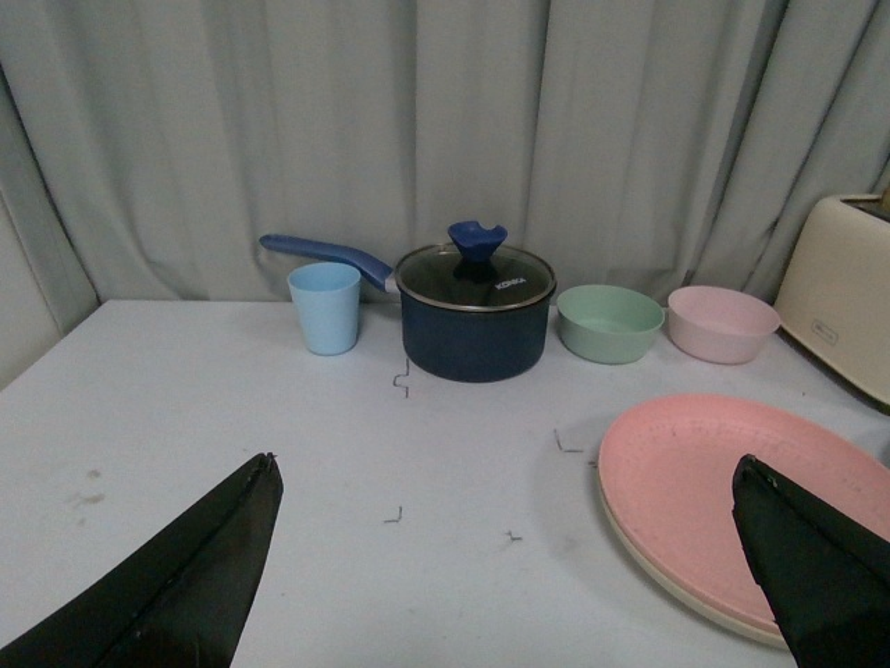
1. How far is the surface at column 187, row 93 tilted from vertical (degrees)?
approx. 5°
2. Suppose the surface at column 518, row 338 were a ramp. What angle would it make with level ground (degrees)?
approx. 83°
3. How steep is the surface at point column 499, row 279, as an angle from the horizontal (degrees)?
approx. 6°
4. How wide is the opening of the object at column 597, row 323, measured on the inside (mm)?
approx. 111 millimetres
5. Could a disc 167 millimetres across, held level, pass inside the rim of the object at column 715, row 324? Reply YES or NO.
NO
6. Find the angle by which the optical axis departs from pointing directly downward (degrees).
approx. 60°
